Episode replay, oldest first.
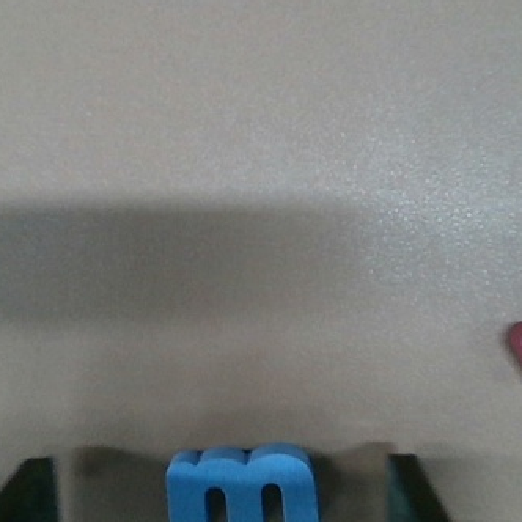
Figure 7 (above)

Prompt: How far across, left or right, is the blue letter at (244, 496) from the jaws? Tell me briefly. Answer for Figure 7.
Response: Something like 6 mm to the right.

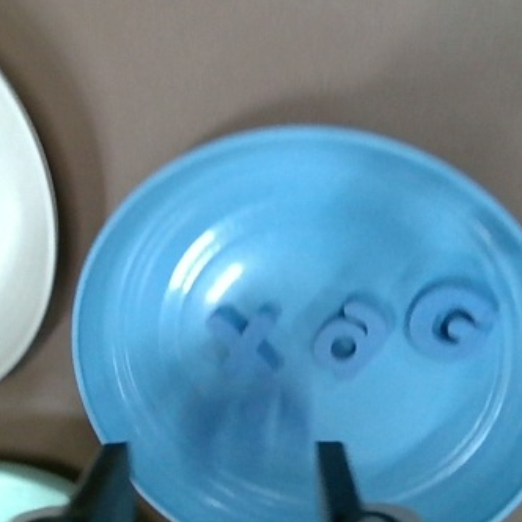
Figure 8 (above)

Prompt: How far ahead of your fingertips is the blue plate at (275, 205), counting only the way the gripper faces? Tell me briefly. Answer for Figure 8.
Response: 89 mm.

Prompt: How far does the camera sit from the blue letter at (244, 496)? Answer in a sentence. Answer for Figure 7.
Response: It's 146 mm away.

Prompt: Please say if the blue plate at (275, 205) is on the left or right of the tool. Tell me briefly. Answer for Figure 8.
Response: Right, judging by the image.

